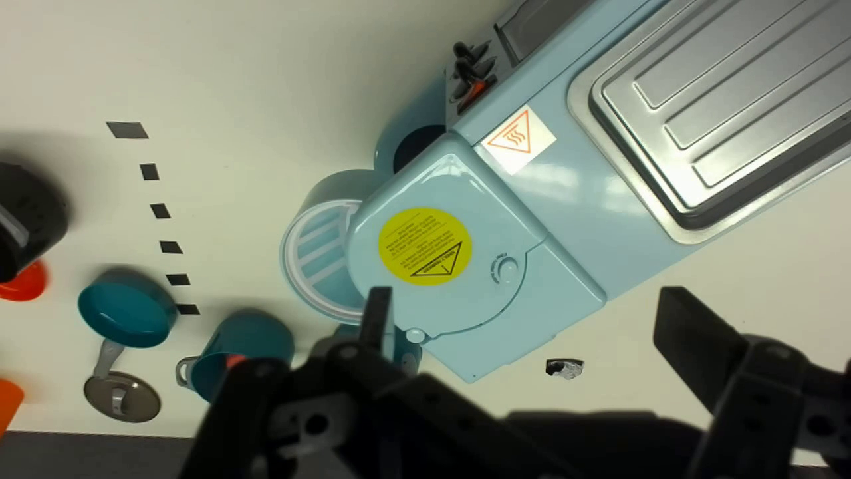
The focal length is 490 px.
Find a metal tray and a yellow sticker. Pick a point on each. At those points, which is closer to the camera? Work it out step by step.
Metal tray: at (710, 104), depth ≈ 28.9 cm
Yellow sticker: at (423, 240), depth ≈ 33.5 cm
Compare the depths: 28.9 < 33.5
Closer: metal tray
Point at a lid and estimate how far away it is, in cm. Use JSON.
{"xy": [122, 396], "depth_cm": 75.6}
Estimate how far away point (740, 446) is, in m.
0.078
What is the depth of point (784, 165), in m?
0.307
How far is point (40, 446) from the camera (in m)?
0.872
